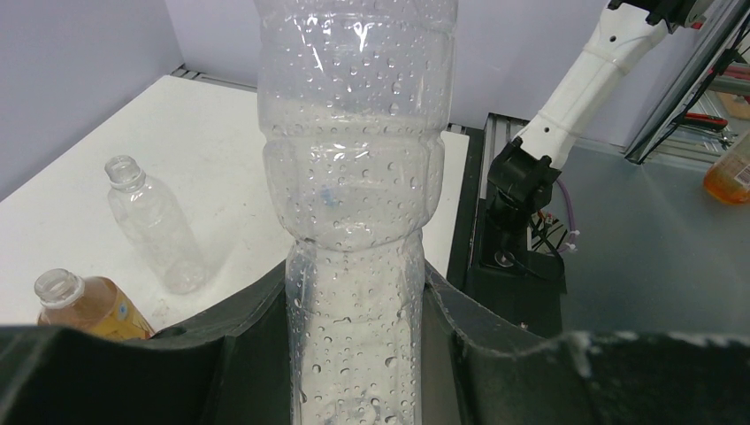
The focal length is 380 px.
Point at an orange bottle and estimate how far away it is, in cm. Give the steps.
Pixel: (88, 305)
Opposite edges: (36, 293), (142, 316)
Size in the image = √((142 - 36)² + (316 - 293)²) = 108 px
True size ≈ 9.8 cm
Distance = focal length × true size / size in the image = 380 × 9.8 / 108 = 34.5 cm
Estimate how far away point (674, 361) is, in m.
0.03
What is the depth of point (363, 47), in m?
0.08
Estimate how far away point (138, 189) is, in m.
0.39
